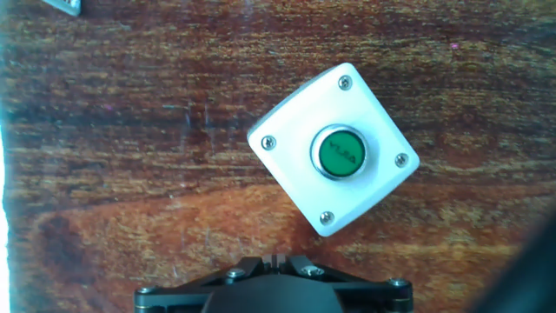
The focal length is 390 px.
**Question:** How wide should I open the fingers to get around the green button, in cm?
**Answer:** 2.4

